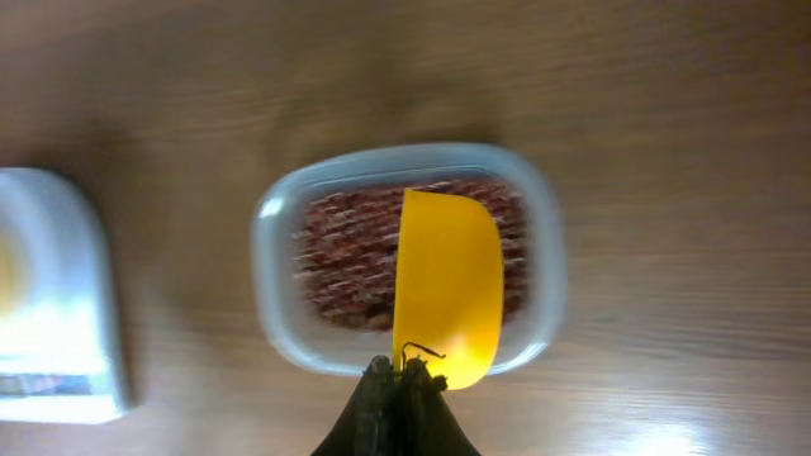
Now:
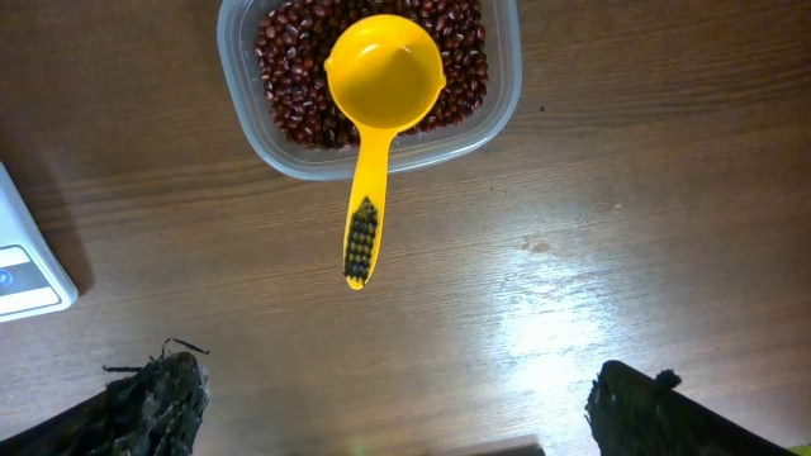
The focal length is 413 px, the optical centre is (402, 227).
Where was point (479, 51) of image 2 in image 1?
[524, 259]
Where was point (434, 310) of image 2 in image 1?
out of view
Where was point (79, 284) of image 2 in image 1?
[136, 398]
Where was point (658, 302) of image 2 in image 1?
out of view
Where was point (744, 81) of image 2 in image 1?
out of view
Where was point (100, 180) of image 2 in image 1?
[173, 311]
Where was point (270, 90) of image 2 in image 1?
[311, 268]
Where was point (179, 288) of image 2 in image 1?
[210, 426]
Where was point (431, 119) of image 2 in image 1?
hidden
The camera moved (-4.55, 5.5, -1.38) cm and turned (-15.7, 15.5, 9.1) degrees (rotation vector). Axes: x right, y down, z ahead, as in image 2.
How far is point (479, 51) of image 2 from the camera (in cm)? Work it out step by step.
In image 1: (524, 259)
Lens distortion: small
With the camera's turn undone = (524, 259) rotated by (15.7, -15.5, -9.1) degrees = (404, 135)
Shift in y = 135 - 51 = 84 px
Pixels from centre = 135 - 227 = -92 px
Depth = (focal length * move down - pixels from centre * move ahead) / shift = (413 * 5.5 - (-92) * (-1.38)) / 84 = (2271.5 - 126.96) / 84 = 2144.54 / 84 = 25.5 cm
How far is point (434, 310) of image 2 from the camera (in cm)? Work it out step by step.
In image 1: out of view, so can't triangulate
Depth by eye ≈ 35.9 cm
